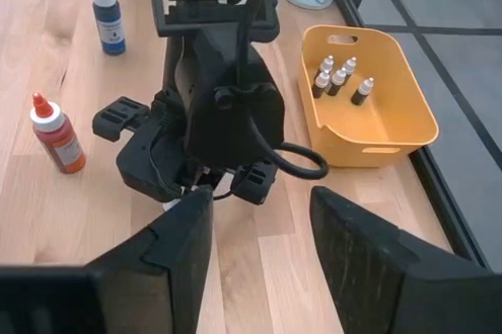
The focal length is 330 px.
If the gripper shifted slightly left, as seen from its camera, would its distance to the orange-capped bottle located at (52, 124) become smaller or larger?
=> smaller
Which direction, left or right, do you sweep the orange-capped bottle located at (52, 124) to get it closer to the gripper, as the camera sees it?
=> right
